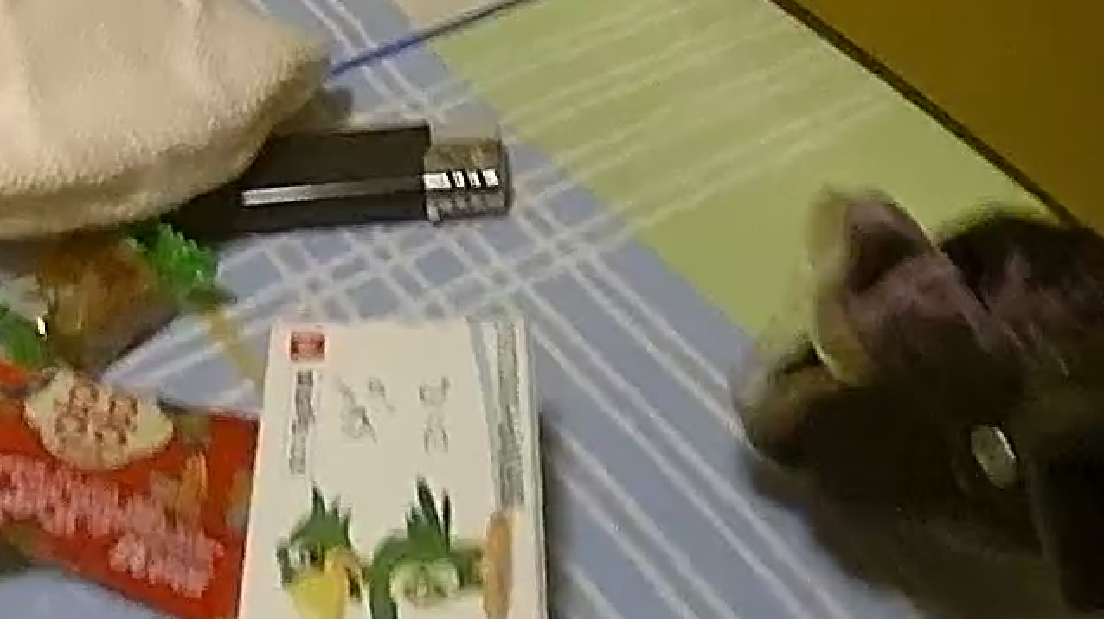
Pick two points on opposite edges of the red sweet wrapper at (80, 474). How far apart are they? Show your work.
True size ≈ 3.0 cm
Edge pixels: (58, 565), (104, 384)
Size in pixels = √((104 − 58)² + (565 − 384)²) = 187 px
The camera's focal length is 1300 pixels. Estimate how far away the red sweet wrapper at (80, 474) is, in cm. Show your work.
Distance from the camera = focal length × true size ÷ size in pixels = 1300 × 3.0 ÷ 187 = 20.9 cm
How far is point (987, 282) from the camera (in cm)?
16.4
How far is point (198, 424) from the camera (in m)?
0.201
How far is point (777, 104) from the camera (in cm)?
26.1
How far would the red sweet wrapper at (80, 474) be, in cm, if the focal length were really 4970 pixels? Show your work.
Distance from the camera = focal length × true size ÷ size in pixels = 4970 × 3.0 ÷ 187 = 79.7 cm
